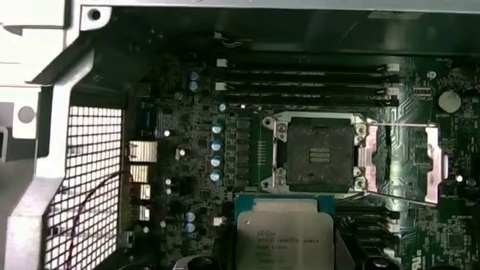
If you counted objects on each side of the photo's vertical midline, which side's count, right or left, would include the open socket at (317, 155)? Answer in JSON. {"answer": "right"}
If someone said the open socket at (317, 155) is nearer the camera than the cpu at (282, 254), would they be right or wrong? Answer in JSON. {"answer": "wrong"}
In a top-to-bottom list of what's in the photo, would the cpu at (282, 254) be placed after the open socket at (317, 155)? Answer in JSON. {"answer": "yes"}
